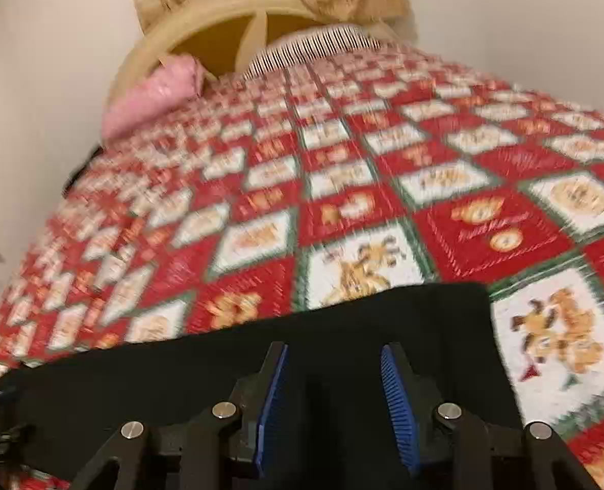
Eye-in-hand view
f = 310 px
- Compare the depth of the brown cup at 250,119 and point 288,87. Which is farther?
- Not in frame.
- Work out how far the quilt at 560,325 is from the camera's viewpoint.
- 11.6 centimeters.
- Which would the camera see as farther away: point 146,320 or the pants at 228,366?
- Point 146,320.
